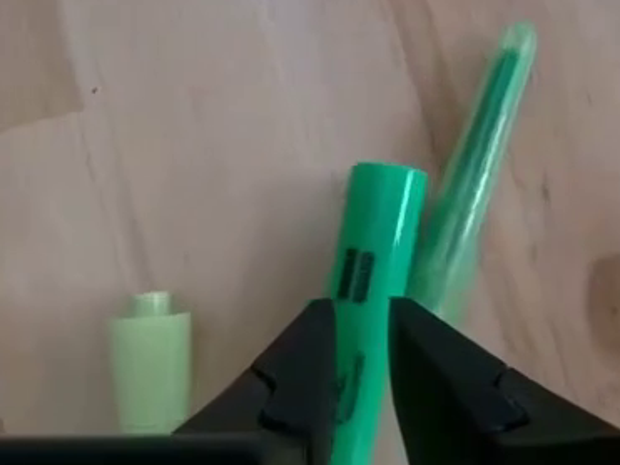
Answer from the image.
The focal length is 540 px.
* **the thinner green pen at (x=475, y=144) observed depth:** 5.1in
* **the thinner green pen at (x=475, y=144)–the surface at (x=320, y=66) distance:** 1.7in
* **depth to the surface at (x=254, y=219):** 5.3in
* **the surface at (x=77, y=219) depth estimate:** 5.3in
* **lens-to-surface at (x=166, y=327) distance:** 4.6in
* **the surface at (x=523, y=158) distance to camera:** 5.4in
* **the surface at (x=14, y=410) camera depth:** 5.1in
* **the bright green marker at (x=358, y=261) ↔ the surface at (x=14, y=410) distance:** 3.5in
